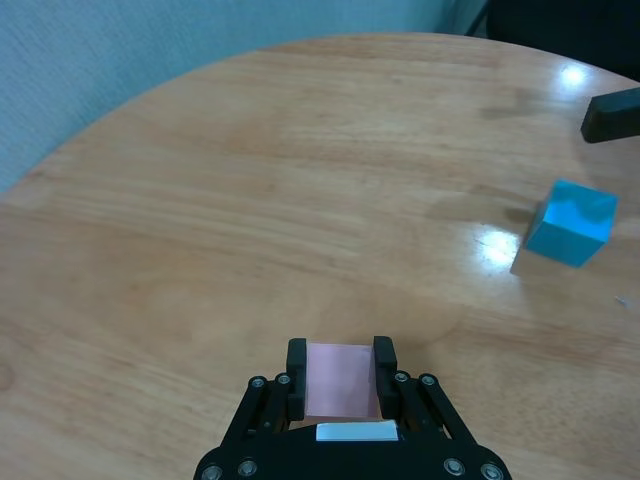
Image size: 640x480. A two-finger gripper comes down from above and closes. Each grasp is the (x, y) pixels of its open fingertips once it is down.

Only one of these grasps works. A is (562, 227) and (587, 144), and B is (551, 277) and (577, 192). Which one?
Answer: B

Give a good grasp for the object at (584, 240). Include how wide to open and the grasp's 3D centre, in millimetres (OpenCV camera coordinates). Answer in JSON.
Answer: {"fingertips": [[513, 214], [614, 249]], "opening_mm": 54, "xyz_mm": [139, -7, 219]}

